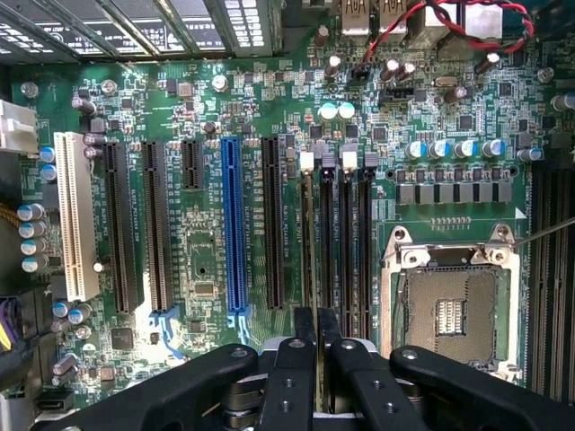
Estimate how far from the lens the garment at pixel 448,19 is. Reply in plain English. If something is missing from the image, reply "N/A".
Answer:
N/A
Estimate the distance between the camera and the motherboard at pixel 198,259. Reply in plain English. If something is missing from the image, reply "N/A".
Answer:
In camera coordinates, the motherboard at pixel 198,259 has a depth of 19.5 cm.
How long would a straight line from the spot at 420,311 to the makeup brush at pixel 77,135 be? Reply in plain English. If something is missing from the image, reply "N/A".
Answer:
N/A
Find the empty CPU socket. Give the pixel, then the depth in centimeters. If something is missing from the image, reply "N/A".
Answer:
449,314, 19.5 cm
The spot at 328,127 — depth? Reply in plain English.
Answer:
The photo places the spot at 328,127 at a depth of 18.9 cm.
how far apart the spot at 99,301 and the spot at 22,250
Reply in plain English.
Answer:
As the crow flies, the spot at 99,301 to the spot at 22,250 is 4.7 cm.
